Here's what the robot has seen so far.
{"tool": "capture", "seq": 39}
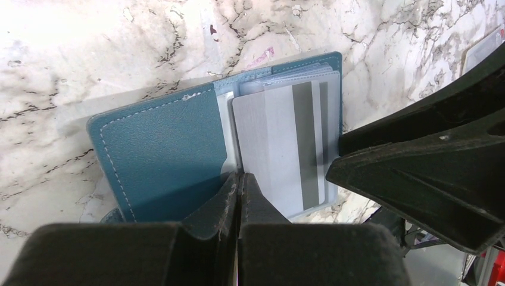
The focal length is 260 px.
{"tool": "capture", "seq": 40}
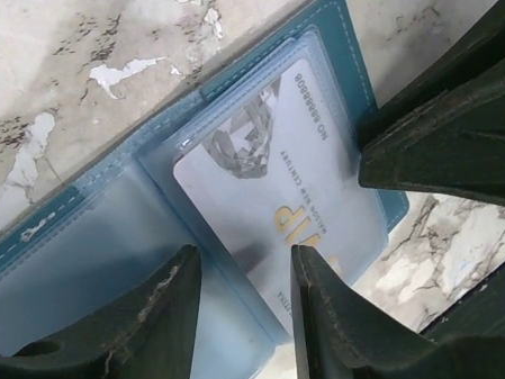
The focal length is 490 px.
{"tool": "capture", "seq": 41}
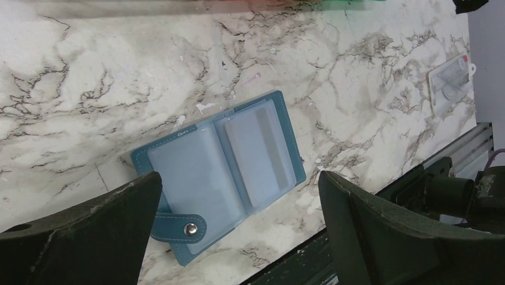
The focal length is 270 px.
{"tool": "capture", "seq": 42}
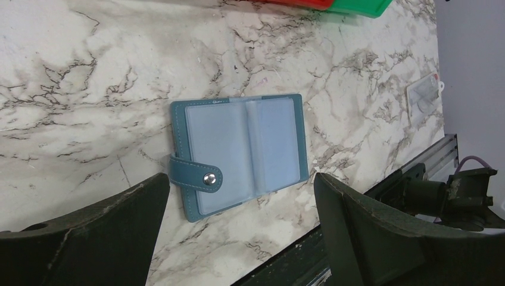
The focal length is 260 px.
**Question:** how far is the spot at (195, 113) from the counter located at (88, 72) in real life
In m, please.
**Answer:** 0.080

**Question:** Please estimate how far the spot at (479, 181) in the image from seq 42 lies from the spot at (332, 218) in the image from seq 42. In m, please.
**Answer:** 0.399

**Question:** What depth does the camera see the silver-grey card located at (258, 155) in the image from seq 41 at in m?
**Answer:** 0.260

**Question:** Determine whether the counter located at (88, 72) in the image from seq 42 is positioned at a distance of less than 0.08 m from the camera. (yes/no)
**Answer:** no

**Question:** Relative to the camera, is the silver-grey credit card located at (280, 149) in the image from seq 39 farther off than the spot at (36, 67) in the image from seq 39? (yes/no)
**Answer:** yes

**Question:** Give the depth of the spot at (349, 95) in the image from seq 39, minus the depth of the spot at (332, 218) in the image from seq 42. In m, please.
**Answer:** 0.095

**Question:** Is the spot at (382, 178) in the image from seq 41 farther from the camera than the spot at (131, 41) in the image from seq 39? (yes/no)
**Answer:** yes

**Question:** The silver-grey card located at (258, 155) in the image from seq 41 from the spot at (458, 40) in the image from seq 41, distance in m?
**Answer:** 0.529

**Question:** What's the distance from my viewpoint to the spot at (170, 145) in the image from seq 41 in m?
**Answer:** 0.212

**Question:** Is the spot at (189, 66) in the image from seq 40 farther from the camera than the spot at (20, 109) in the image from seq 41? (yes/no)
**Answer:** no

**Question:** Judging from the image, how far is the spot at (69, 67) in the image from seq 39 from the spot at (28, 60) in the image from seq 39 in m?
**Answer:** 0.012

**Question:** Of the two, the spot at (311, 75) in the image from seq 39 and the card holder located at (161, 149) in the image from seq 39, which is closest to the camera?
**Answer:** card holder located at (161, 149) in the image from seq 39

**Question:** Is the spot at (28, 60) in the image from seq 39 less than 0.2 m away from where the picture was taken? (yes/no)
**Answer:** yes

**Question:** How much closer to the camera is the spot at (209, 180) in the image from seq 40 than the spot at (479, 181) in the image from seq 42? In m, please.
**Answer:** 0.239

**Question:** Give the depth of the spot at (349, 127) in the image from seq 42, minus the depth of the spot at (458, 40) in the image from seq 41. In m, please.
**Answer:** -0.150

